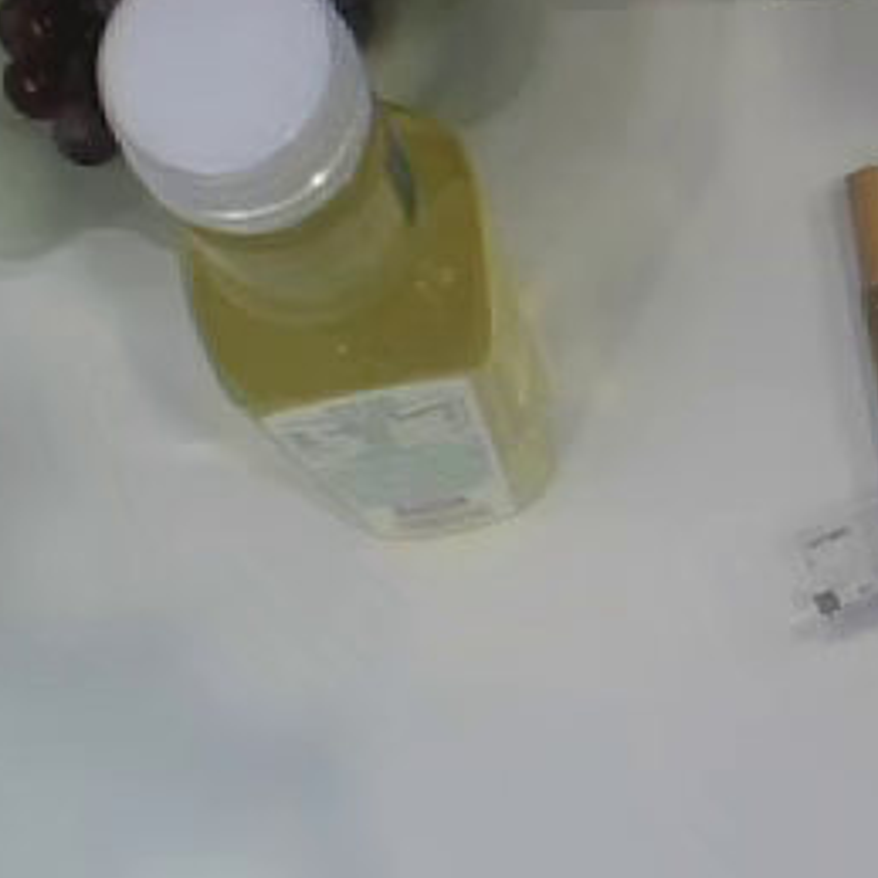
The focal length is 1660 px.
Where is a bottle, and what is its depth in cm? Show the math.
Pixel: (354, 306)
Endpoints: (192, 298), (474, 181)
Size in the image = sqrt((474 - 192)^2 + (298 - 181)^2) = 305 px
Actual size ≈ 5.8 cm
Depth = focal length * actual size / size in the image = 1660 * 5.8 / 305 = 31.6 cm
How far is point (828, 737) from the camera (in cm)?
42.0
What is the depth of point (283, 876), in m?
0.44
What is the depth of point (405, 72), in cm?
46.4
